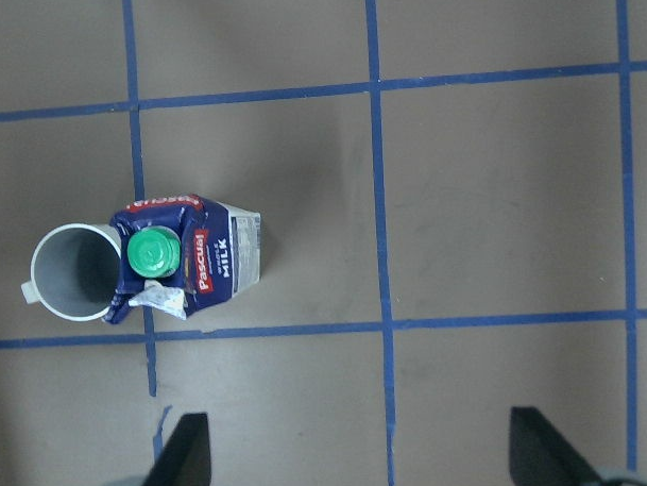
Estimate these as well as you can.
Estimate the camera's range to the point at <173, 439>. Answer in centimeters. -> about 12.7 centimeters
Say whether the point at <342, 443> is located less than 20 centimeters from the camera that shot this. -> no
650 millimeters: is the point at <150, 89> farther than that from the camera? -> no
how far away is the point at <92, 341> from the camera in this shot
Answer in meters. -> about 0.518 meters
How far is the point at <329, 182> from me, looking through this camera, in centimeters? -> about 49.0 centimeters
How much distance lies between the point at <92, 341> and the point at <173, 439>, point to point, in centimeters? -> about 44.4 centimeters
